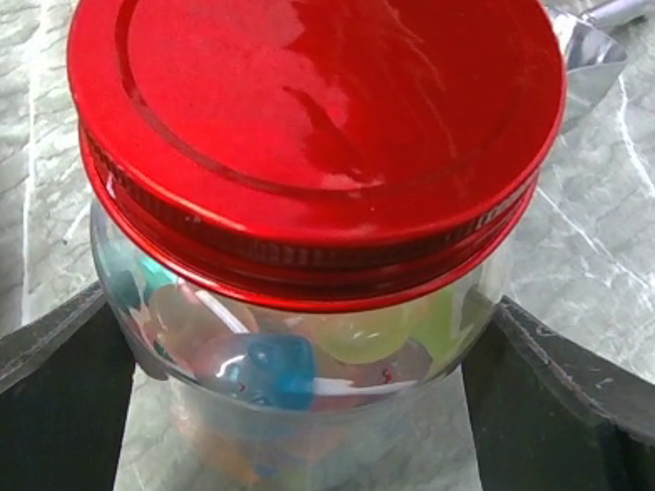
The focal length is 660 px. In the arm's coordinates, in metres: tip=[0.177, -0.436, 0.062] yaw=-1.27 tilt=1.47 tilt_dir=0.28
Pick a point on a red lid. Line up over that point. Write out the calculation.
Red lid: pixel (318, 80)
Where the gripper would land: (305, 292)
Gap right in the image ≈ -0.005 m
Gap up in the image ≈ -0.012 m (as if seen from straight overhead; perspective puts the point's pixel above the landing spot)
Image right, in the arm's axes = (cos(yaw), sin(yaw)) = (cos(-1.27), sin(-1.27)) = (0.296, -0.955)
Image up, in the arm's axes = (-sin(yaw), cos(yaw)) = (0.955, 0.296)
Move = gap right × image right + gap up × image up = -0.005 × (0.296, -0.955) + (-0.012) × (0.955, 0.296) = (-0.013, 0.001) m
New position = tip + move = (0.177, -0.436) + (-0.013, 0.001) = (0.164, -0.435) m
Distance to move = √((-0.013)² + 0.001²) = 0.013 m
Lined up before moving (within 0.02 m)? 0.013 < 0.02, so yes
